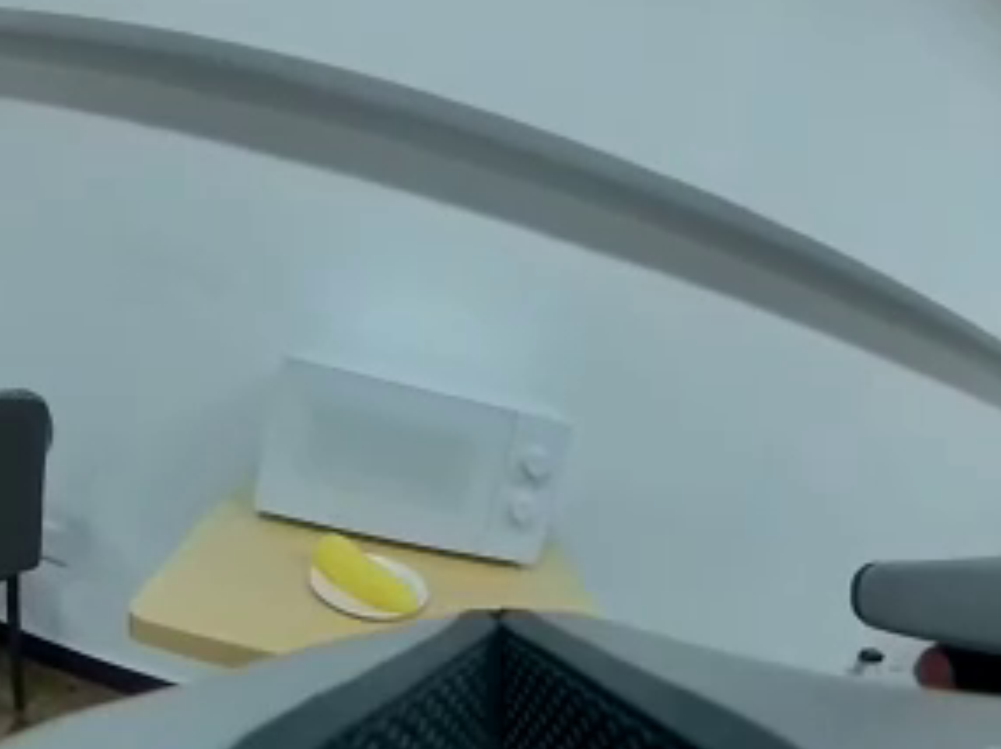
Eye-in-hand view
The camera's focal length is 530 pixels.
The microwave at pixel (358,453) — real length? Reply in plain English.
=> The longest measurement of the microwave at pixel (358,453) is around 17.9 inches.
